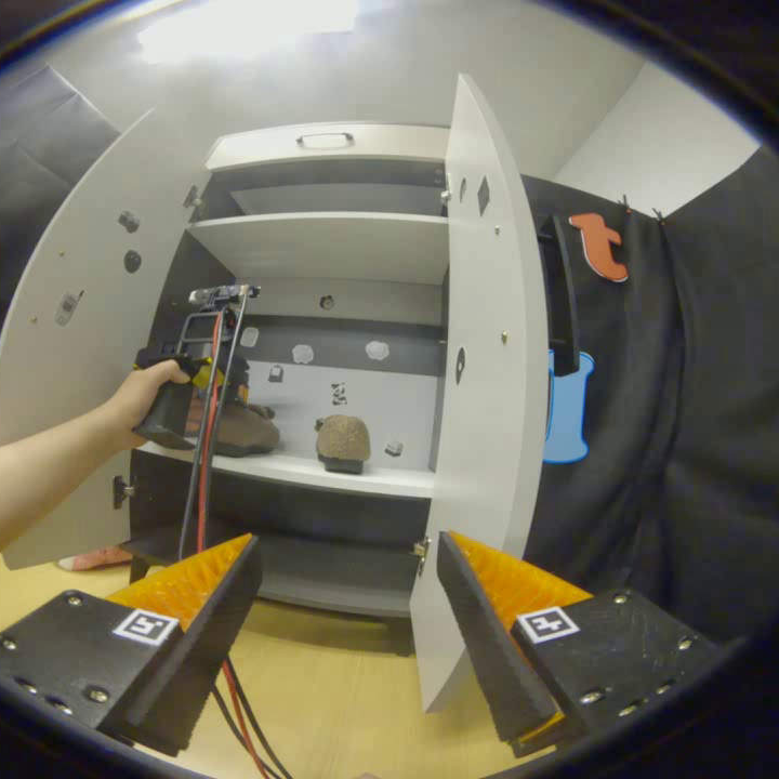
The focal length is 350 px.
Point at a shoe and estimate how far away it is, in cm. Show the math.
Location: (344, 439)
Edges: (316, 444), (369, 444)
Size in pixels = 369 − 316 = 53 px
Physical size ≈ 7.6 cm
Depth = focal length × physical size / size in pixels = 350 × 7.6 / 53 = 50.2 cm
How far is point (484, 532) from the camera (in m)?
0.20
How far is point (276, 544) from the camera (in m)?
0.60
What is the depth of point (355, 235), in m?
0.56
